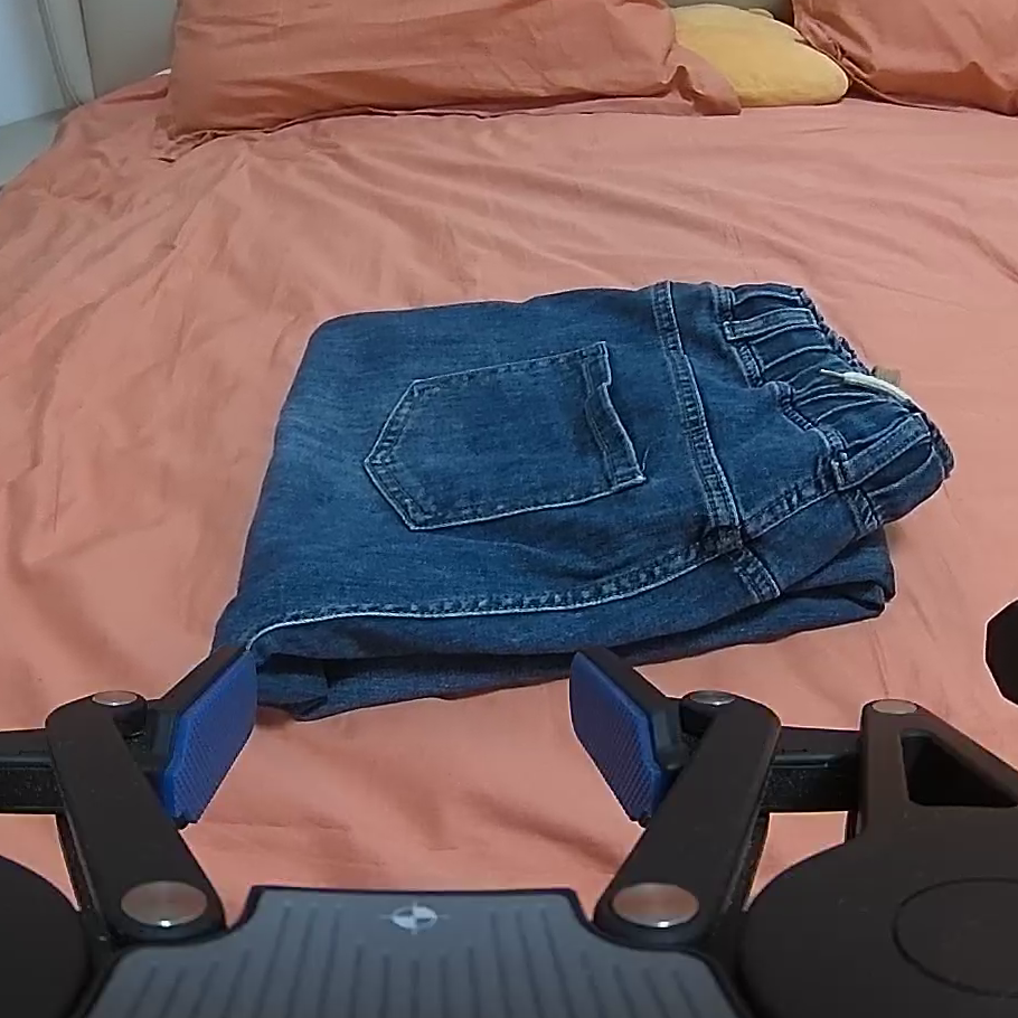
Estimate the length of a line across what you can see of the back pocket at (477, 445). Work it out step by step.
Physical span ≈ 11.3 cm
Edge pixels: (366, 469), (618, 417)
Span in the image = sqrt((618 - 366)^2 + (469 - 417)^2) = 257 px
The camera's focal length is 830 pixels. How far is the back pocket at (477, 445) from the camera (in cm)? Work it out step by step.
Depth = focal length * physical span / span in the image = 830 * 11.3 / 257 = 36.5 cm
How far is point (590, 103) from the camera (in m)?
0.857
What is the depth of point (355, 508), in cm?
33.2
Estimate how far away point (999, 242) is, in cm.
55.2
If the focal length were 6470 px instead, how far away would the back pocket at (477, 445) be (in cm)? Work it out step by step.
Depth = focal length * physical span / span in the image = 6470 * 11.3 / 257 = 284.5 cm
